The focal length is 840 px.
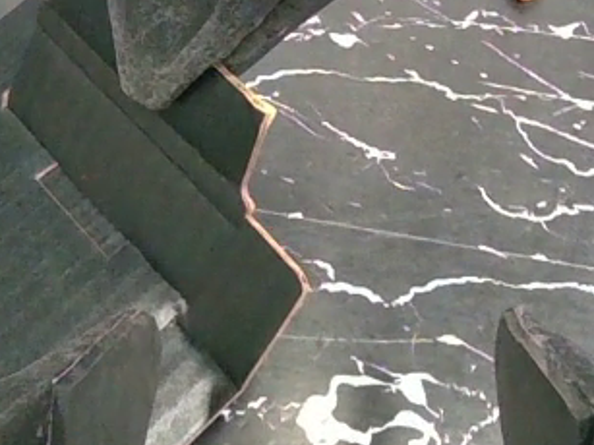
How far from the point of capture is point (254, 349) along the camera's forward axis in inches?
7.13

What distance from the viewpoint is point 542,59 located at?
0.985 feet

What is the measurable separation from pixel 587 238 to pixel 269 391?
0.117 meters

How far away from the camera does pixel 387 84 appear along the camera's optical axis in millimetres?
292

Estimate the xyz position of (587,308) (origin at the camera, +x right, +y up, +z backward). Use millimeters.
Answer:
(95, -28, -267)

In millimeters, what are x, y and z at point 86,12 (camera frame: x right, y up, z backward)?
(-47, 47, -192)

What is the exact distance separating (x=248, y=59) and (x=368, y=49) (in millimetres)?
136

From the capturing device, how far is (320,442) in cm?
24.8

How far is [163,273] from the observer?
0.638 feet

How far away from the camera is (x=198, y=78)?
172mm

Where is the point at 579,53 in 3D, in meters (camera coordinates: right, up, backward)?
(0.105, 0.062, -0.302)

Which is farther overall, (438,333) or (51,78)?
(438,333)

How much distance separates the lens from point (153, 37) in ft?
0.550

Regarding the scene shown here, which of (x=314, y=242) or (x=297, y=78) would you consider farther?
(x=297, y=78)

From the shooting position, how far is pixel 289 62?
0.961 ft

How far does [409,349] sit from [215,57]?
5.18 inches

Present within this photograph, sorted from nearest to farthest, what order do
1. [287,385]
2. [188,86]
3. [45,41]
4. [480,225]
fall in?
[188,86]
[45,41]
[287,385]
[480,225]

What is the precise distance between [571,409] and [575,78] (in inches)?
8.93

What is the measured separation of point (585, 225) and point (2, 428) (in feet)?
0.746

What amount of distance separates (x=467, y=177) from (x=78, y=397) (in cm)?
19.4

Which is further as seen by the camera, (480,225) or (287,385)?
(480,225)

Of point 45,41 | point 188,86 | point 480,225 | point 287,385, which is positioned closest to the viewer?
point 188,86

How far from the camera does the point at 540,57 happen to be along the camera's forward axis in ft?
0.986
